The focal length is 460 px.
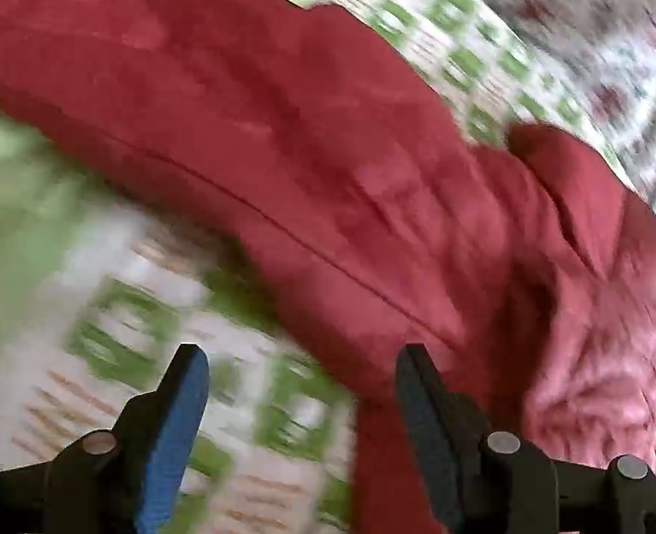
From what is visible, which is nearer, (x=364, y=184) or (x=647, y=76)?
(x=364, y=184)

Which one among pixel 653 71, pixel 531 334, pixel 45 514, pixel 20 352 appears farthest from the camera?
pixel 653 71

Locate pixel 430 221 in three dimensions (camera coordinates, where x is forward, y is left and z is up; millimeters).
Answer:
(209, -48, 21)

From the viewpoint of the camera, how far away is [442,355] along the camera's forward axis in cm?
20.7

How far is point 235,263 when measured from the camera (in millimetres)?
203

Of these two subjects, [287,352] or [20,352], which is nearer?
[20,352]

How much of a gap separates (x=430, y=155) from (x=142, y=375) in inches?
6.40

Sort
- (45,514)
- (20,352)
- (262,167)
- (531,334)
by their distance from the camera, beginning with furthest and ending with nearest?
1. (531,334)
2. (262,167)
3. (20,352)
4. (45,514)

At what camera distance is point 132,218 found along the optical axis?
0.603 ft

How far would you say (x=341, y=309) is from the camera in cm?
18.2

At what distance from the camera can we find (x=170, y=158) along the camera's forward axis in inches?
6.24

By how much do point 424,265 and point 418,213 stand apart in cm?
2.4

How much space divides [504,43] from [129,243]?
0.392m

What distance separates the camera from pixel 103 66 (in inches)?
6.23

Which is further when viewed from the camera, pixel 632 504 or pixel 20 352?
pixel 20 352

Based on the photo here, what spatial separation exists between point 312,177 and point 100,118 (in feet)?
0.300

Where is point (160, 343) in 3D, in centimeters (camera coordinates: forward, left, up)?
(17.0, 6.5, -3.1)

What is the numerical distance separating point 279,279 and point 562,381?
0.164 meters

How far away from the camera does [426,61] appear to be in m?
0.379

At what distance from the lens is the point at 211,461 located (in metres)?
0.159

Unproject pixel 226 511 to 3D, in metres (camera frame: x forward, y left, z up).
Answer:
(0.156, 0.038, -0.095)

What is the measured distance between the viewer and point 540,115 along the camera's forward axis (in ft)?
1.370
